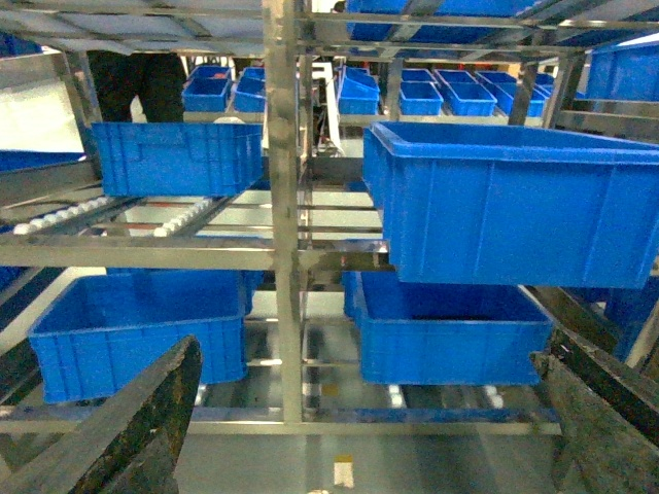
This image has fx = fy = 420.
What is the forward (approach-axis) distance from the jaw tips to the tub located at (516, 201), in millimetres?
About 373 mm, forward only.
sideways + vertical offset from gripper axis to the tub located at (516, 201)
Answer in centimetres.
Move 19.9 cm right and 12.1 cm down.
